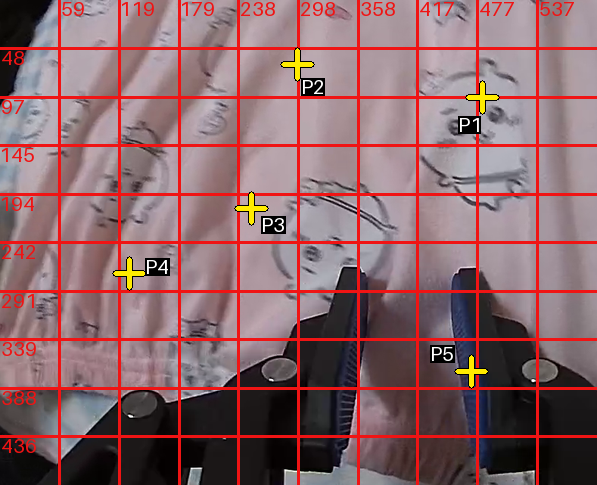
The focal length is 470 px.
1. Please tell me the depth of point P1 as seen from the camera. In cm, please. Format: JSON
{"answer_cm": 12.3}
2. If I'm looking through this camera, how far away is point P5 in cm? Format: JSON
{"answer_cm": 8.3}
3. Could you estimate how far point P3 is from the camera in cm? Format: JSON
{"answer_cm": 16.5}
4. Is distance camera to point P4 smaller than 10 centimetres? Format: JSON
{"answer": false}
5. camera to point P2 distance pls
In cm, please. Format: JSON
{"answer_cm": 17.4}
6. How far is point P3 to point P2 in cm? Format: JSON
{"answer_cm": 6.0}
